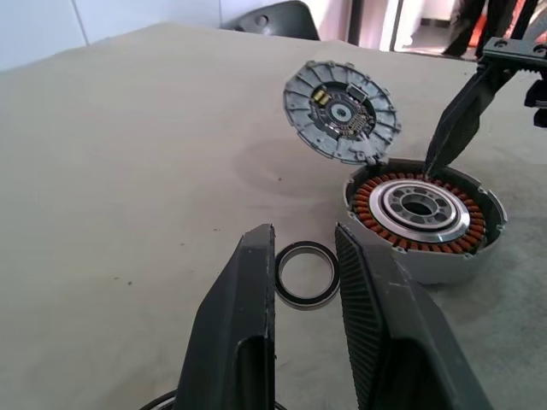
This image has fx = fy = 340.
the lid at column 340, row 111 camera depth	20.7 centimeters
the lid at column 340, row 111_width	7.1 centimeters
